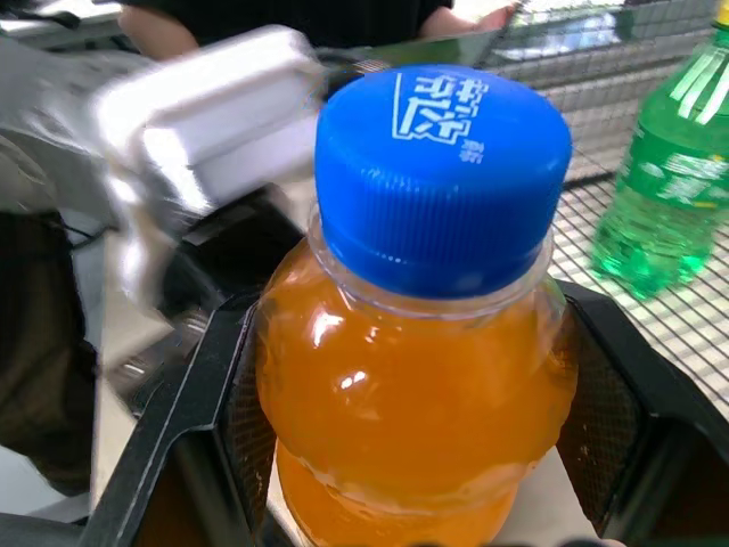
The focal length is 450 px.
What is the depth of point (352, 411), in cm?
6.5
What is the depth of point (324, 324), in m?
0.067
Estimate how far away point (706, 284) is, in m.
0.271
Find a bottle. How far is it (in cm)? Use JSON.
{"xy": [428, 430], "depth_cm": 6.4}
